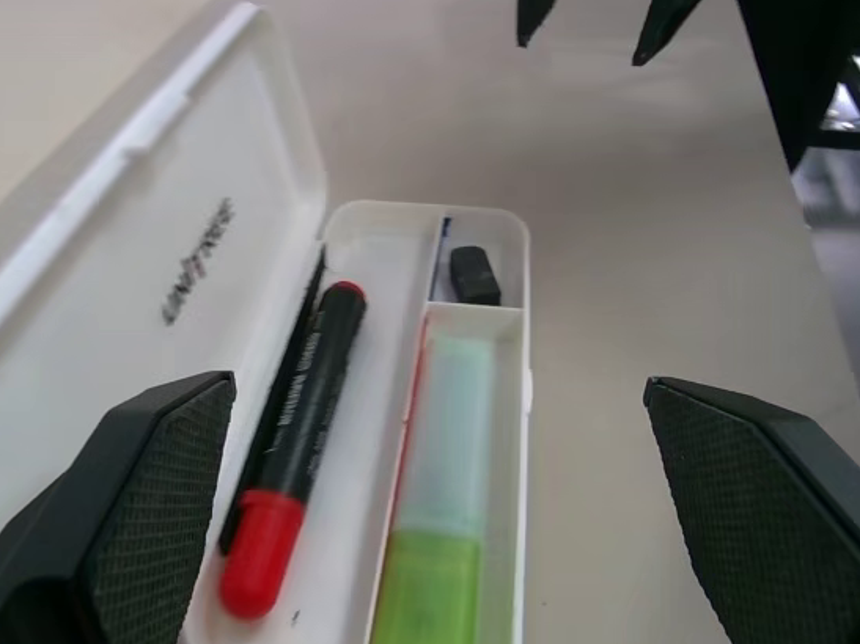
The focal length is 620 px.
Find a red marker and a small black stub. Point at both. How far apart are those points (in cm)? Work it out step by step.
Red marker: pixel (291, 431), depth ≈ 17.1 cm
Small black stub: pixel (475, 277), depth ≈ 21.8 cm
Offset in the image plane ≈ 7.5 cm
Depth offset = 21.8 − 17.1 = 4.7 cm
Distance = √(offset in the image plane² + depth offset²) = √(7.5² + 4.7²) = 8.9 cm
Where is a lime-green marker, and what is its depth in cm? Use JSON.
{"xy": [439, 561], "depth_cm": 15.0}
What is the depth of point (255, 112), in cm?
18.9
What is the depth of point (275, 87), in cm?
19.9
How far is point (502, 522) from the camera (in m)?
0.164
